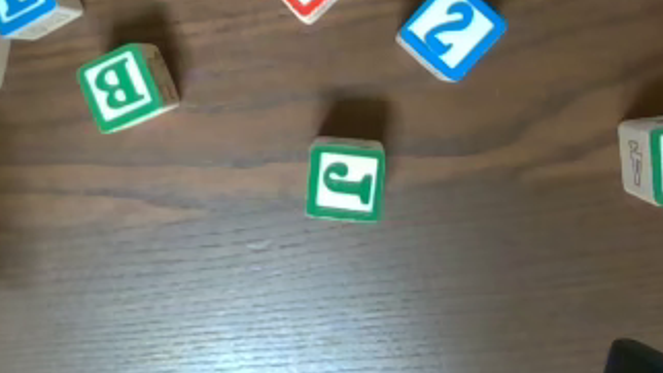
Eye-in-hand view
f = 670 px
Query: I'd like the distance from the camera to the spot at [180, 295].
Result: 31.7 cm.
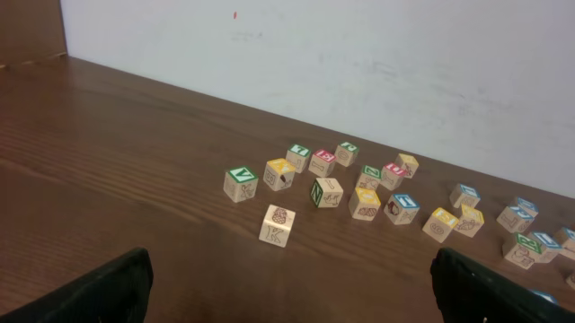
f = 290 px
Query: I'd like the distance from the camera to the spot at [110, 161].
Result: 36.8 cm.
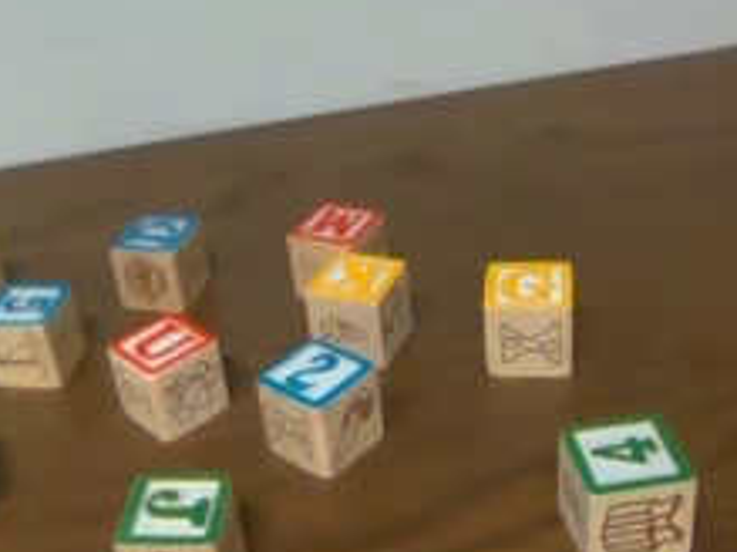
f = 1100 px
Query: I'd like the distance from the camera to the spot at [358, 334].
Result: 40.7 cm.
